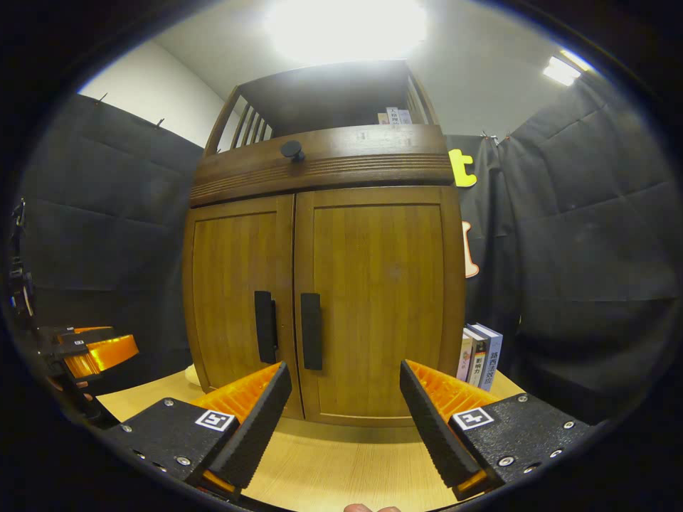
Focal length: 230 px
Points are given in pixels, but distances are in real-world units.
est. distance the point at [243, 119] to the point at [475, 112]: 150 cm
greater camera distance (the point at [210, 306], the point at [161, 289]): The point at [161, 289]
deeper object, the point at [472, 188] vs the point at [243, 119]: The point at [472, 188]
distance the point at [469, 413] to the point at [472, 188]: 129 cm
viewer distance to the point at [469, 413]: 6 cm
